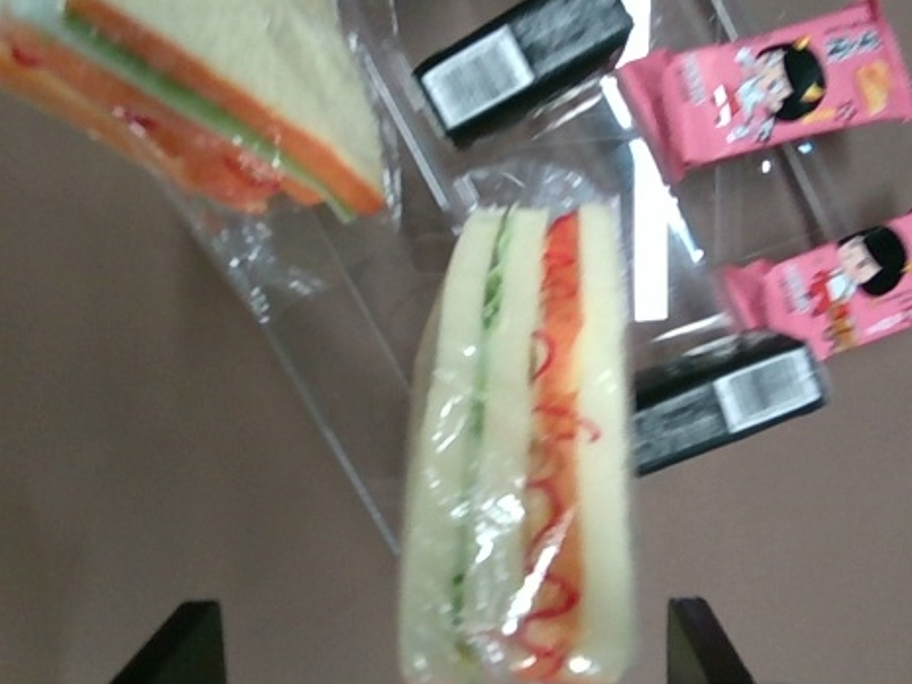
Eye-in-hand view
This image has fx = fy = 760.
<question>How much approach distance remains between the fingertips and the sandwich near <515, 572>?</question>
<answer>0.9 cm</answer>
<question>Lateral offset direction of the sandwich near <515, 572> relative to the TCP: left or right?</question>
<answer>right</answer>
